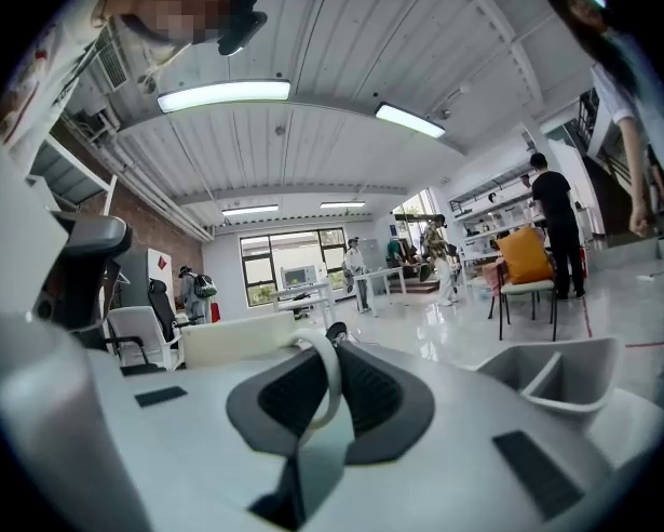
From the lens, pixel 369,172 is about 3.26 m away.
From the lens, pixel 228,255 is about 4.45 m away.
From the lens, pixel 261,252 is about 4.78 m away.
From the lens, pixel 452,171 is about 3.14 m away.
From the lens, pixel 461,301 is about 2.35 m away.
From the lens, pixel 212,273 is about 4.22 m away.
